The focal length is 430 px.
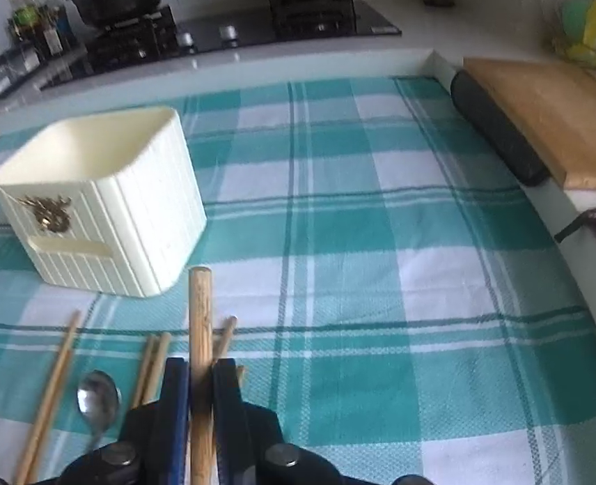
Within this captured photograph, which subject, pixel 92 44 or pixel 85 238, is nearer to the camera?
pixel 85 238

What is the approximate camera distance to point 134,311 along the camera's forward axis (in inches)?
13.65

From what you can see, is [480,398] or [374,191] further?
[374,191]

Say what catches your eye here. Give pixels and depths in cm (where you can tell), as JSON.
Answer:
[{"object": "wooden cutting board", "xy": [581, 130]}, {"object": "wooden chopstick", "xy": [200, 318], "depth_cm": 12.9}, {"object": "holder", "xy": [106, 207], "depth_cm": 29.1}, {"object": "small spoon", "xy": [96, 398], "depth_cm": 26.2}]

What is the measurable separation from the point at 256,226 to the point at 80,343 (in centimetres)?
20.1

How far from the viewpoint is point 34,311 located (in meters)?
0.351

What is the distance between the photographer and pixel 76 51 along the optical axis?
40.95 inches

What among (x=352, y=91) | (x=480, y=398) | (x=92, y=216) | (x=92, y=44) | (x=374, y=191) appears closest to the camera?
(x=480, y=398)

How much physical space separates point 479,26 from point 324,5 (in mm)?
342

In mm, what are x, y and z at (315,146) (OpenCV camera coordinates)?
(24, -120, 534)

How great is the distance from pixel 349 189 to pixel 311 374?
8.90 inches

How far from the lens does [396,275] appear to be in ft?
1.172

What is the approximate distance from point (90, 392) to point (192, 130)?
0.437 meters

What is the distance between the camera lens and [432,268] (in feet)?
1.180

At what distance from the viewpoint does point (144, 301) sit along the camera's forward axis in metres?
0.356

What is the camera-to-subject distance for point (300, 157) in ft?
1.695

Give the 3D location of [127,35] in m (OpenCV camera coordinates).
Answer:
(-0.373, -0.489, 0.857)

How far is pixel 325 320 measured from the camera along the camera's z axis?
329 millimetres
